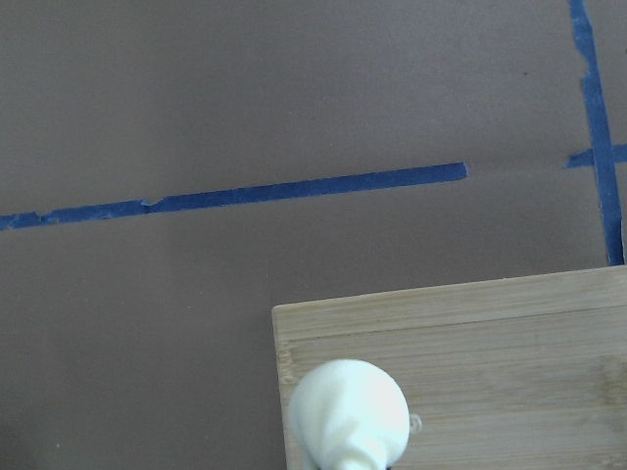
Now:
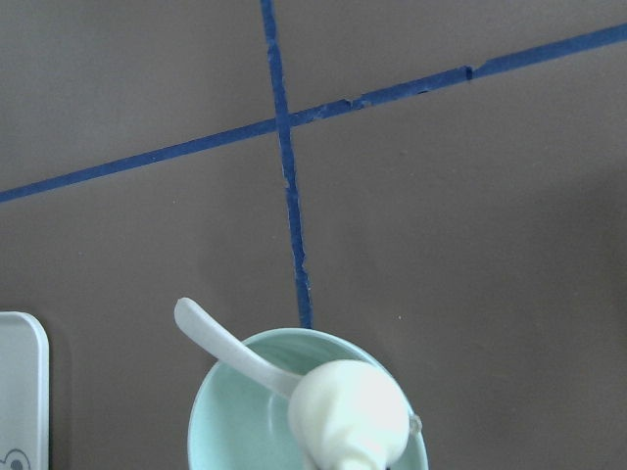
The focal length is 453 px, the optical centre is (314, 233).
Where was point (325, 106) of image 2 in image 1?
[18, 216]
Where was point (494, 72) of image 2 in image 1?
[167, 211]
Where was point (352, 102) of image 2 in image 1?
[41, 217]
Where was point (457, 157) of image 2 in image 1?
[127, 288]
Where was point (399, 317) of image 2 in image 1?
[59, 442]
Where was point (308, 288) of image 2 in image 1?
out of view
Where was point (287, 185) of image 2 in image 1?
out of view
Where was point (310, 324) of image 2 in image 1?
out of view
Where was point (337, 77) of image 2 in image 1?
[32, 189]
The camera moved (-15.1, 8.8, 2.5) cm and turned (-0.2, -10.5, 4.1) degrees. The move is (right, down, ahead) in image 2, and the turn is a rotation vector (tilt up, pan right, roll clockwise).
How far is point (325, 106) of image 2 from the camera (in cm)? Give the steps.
Same point in image 1: (18, 216)
Lens distortion: small
With the camera's turn undone = (18, 216) rotated by (0.2, 10.5, -4.1) degrees = (124, 233)
Parallax in x = 124 - 325 = -201 px
Pixels from centre = 124 - 314 = -190 px
Depth = (focal length × move right - pixels from centre × move ahead) / parallax = (453 × (-15.1) - (-190) × 2.5) / (-201) = (-6840.3 - (-475)) / (-201) = -6365.3 / (-201) = 31.7 cm
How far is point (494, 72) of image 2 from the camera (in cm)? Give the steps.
Same point in image 1: (167, 211)
Lens distortion: small
With the camera's turn undone = (167, 211) rotated by (0.2, 10.5, -4.1) degrees = (253, 218)
Parallax in x = 253 - 494 = -241 px
Pixels from centre = 253 - 314 = -61 px
Depth = (focal length × move right - pixels from centre × move ahead) / parallax = (453 × (-15.1) - (-61) × 2.5) / (-241) = (-6840.3 - (-152.5)) / (-241) = -6687.8 / (-241) = 27.8 cm
